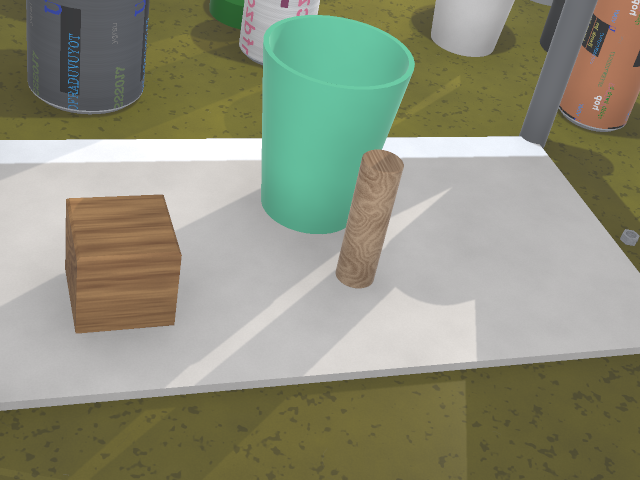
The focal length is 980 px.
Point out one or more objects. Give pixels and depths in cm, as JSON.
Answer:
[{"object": "cube", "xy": [121, 263], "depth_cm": 43.9}]

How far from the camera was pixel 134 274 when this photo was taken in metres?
0.446

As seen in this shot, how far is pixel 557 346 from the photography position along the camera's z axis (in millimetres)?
511

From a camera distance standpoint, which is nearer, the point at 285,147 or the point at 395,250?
the point at 285,147

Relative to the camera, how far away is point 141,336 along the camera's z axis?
466mm

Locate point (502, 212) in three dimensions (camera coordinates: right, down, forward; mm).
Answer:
(112, -17, 601)

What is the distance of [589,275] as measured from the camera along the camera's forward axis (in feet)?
1.853

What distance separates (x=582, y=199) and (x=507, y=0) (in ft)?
0.639

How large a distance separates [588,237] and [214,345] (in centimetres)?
25.4

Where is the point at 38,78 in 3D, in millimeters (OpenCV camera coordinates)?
(-175, -100, 608)

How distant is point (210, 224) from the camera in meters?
0.543

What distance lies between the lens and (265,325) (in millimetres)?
486

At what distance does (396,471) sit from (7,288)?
206 mm

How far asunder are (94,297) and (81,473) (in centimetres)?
8.2

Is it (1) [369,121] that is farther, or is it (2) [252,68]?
(2) [252,68]

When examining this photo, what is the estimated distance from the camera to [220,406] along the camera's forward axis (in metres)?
0.447

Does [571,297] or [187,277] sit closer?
[187,277]

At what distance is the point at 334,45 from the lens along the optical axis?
21.63 inches
